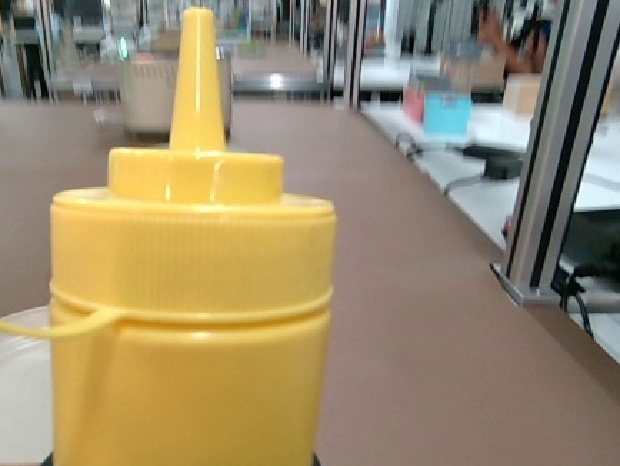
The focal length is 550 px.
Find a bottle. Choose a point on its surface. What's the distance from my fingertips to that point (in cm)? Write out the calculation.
Where the fingertips would meet: pixel (192, 448), depth ≈ 16.4 cm
Bottle: pixel (186, 405), depth ≈ 9.3 cm
Forward = object depth - fingertip depth = 9.3 - 16.4 = -7.1 cm
Right of the fingertips ≈ 0.4 cm
Down from the fingertips ≈ -3.3 cm
Total distance = √(forward² + right² + down²) = √((-7.1)² + 0.4² + (-3.3)²) = 7.8 cm
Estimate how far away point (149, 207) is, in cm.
9.0
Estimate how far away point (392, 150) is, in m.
1.14
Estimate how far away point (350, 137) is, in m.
1.25
